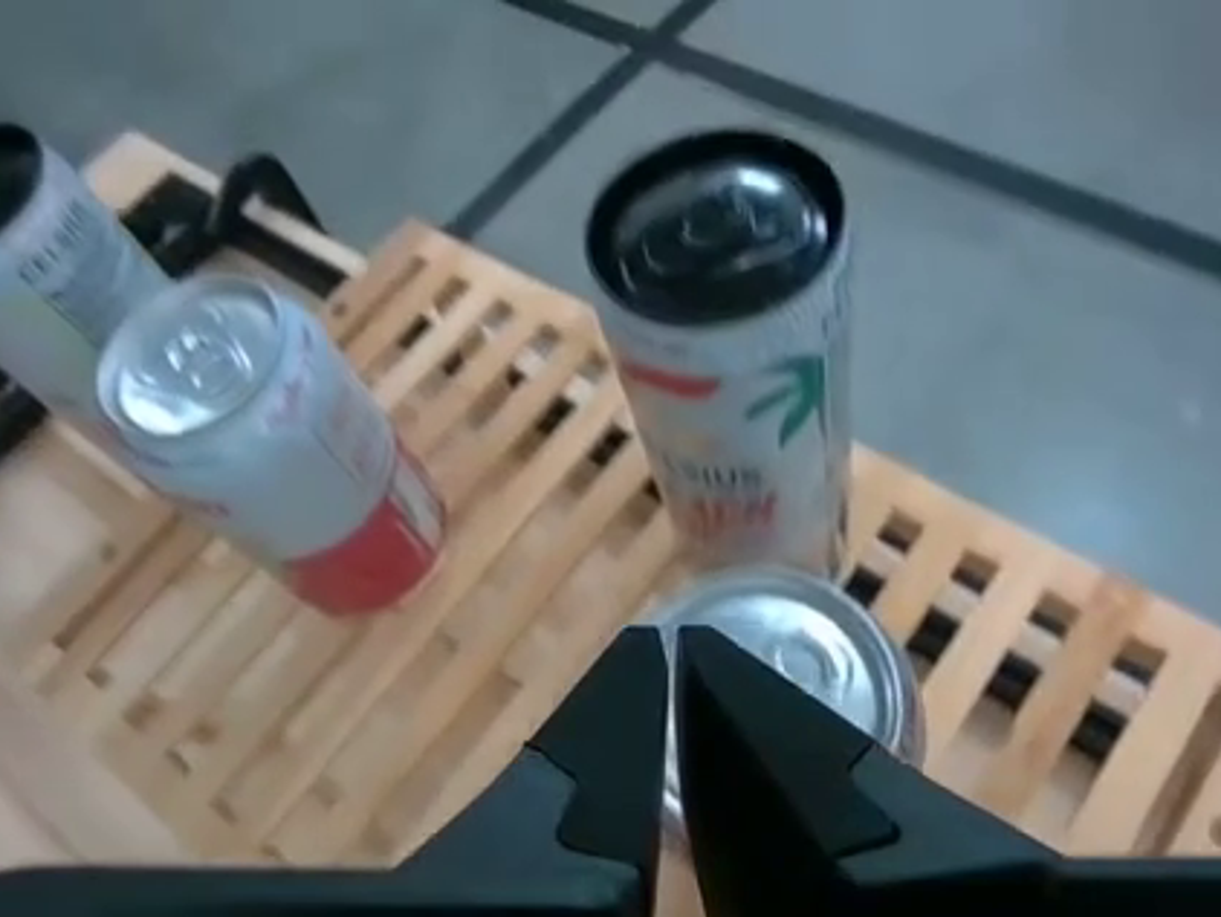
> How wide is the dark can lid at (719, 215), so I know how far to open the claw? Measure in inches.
2.1 inches.
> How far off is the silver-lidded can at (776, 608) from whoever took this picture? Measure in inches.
7.5 inches.
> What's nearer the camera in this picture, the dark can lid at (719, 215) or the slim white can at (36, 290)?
The dark can lid.
